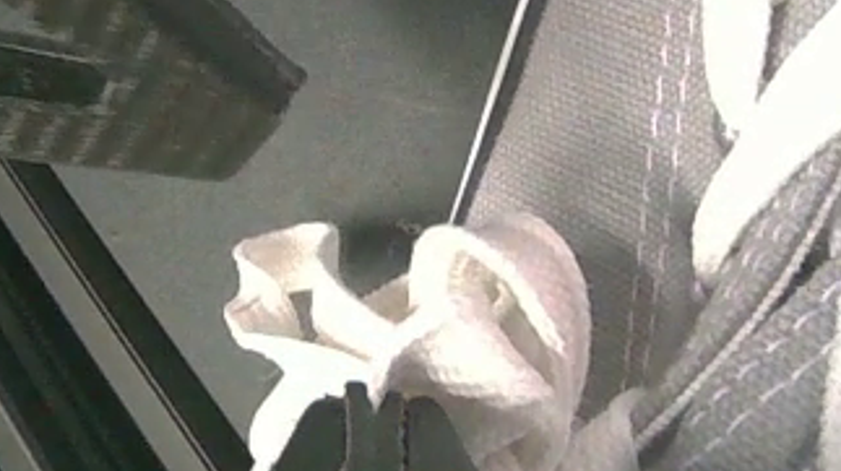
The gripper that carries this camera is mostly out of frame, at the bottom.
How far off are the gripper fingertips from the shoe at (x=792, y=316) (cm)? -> 3.9
